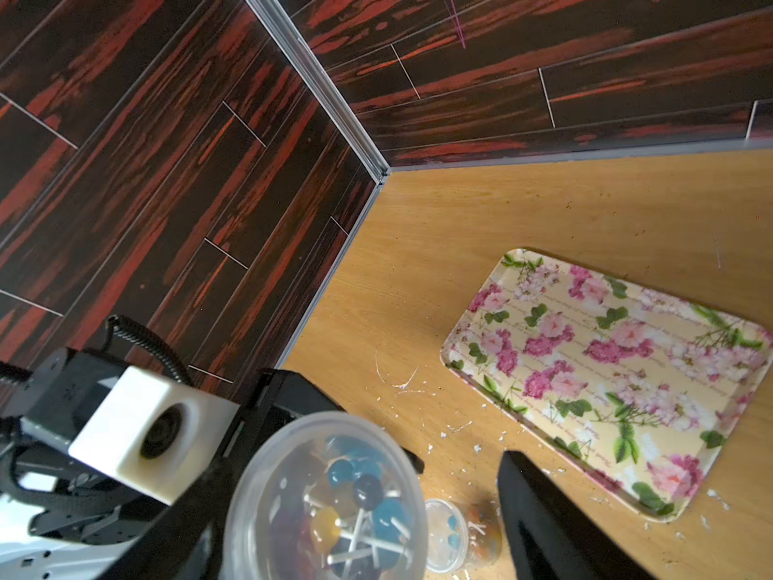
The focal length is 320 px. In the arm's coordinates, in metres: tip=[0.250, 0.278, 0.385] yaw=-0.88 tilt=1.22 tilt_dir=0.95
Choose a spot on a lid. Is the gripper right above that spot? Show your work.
Lid: pixel (447, 526)
Spot straight below the gripper: (571, 543)
Gap right in the image ≈ -0.088 m
Gap up in the image ≈ 0.009 m
Image right, in the arm's axes = (cos(yaw), sin(yaw)) = (cos(-0.88), sin(-0.88)) = (0.637, -0.771)
Image up, in the arm's axes = (-sin(yaw), cos(yaw)) = (0.771, 0.637)
Move = gap right · image right + gap up · image up = -0.088 · (0.637, -0.771) + 0.009 · (0.771, 0.637) = (-0.049, 0.074) m
New position = tip + move = (0.250, 0.278) + (-0.049, 0.074) = (0.201, 0.352) m
Distance to move = √((-0.049)² + 0.074²) = 0.089 m
Lined up (within 0.02 m)? 0.089 ≥ 0.02, so no
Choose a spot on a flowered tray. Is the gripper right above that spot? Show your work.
Flowered tray: pixel (627, 373)
Spot straight below the gripper: (571, 543)
Gap right in the image ≈ 0.111 m
Gap up in the image ≈ 0.145 m
Image right, in the arm's axes = (cos(yaw), sin(yaw)) = (cos(-0.88), sin(-0.88)) = (0.637, -0.771)
Image up, in the arm's axes = (-sin(yaw), cos(yaw)) = (0.771, 0.637)
Move = gap right · image right + gap up · image up = 0.111 · (0.637, -0.771) + 0.145 · (0.771, 0.637) = (0.183, 0.007) m
New position = tip + move = (0.250, 0.278) + (0.183, 0.007) = (0.433, 0.285) m
Distance to move = √(0.183² + 0.007²) = 0.183 m
Lined up (within 0.02 m)? 0.183 ≥ 0.02, so no
